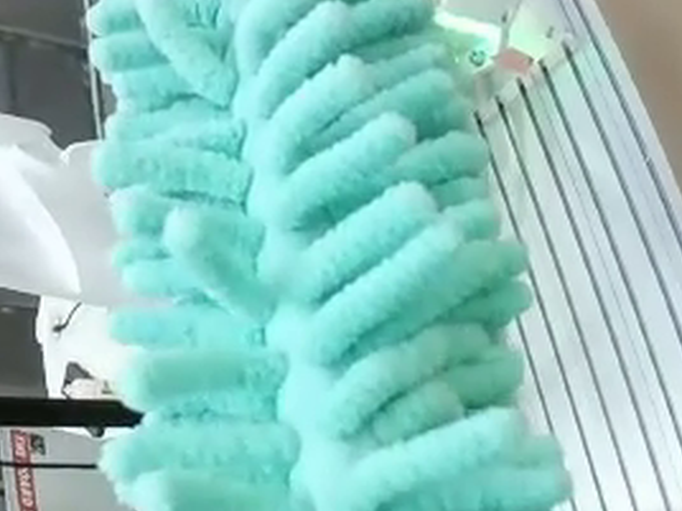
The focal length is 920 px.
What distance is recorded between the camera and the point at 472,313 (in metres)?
0.122

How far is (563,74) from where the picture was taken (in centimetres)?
80.5

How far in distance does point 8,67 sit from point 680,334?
2952 millimetres

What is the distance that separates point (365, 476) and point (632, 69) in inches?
20.94

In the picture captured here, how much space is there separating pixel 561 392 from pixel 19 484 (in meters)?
0.626

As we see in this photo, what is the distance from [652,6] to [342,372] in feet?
1.744

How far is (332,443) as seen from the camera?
0.114 m

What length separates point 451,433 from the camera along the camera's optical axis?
0.109 meters

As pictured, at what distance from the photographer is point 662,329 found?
701 millimetres

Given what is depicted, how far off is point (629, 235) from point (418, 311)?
65.8cm

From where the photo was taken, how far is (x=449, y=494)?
0.357ft

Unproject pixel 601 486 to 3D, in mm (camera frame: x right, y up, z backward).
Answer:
(218, -191, -729)

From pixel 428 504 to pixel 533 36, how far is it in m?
0.773

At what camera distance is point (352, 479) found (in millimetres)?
109

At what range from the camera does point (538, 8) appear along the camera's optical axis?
32.58 inches

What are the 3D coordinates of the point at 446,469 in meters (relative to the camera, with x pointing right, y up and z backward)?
(0.013, -0.026, -0.108)

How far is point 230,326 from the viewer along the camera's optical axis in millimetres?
127

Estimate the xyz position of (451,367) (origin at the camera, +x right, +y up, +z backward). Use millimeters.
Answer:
(14, -14, -118)
